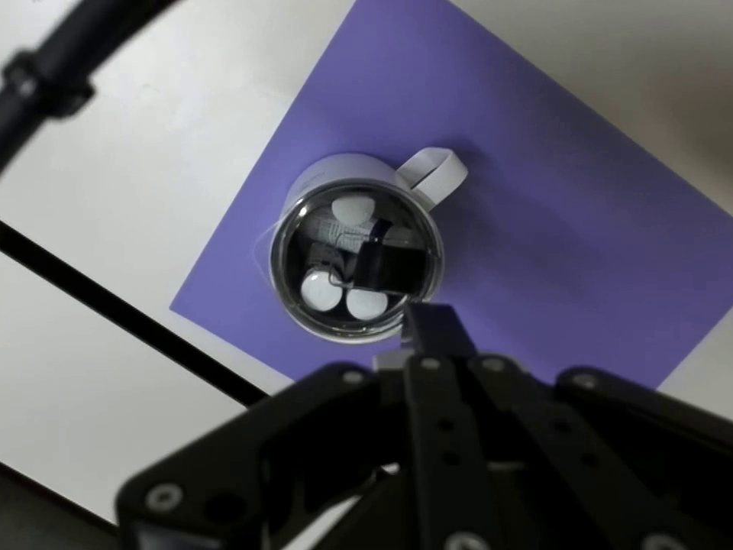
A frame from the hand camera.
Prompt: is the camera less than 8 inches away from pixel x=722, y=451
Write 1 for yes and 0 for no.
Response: 1

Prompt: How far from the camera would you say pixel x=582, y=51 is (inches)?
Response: about 13 inches

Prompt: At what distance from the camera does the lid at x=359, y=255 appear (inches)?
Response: about 11 inches

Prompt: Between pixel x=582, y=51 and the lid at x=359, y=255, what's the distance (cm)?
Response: about 19 centimetres

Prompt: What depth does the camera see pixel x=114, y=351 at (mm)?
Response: about 389 millimetres

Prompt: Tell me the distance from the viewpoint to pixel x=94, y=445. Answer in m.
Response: about 0.41 metres

